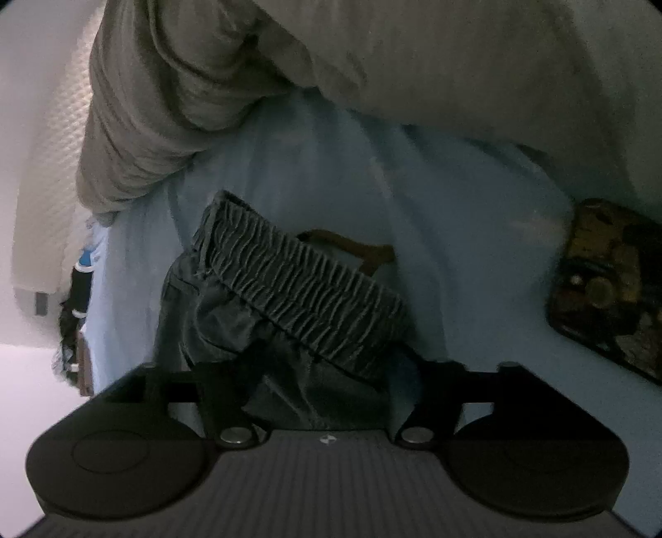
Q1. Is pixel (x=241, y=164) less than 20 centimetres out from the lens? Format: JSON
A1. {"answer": false}

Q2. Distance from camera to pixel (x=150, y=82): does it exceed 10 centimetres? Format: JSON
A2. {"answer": true}

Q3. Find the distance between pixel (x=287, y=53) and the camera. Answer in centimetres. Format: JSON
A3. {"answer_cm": 18.6}

